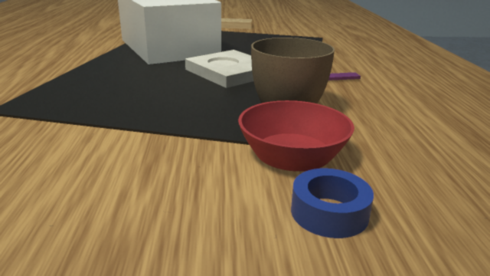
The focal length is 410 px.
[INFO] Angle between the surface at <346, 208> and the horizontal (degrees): 1
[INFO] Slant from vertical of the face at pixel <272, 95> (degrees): 16
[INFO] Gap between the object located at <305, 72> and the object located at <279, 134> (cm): 1.6
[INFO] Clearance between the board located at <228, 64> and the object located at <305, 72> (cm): 5.0
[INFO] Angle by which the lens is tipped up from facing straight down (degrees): 64
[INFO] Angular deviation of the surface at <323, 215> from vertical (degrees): 1
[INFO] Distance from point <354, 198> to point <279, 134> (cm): 11.2
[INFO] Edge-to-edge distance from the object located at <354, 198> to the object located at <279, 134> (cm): 1.3
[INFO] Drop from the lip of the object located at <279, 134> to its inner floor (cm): 2.5
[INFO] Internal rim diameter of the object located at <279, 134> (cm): 8.7
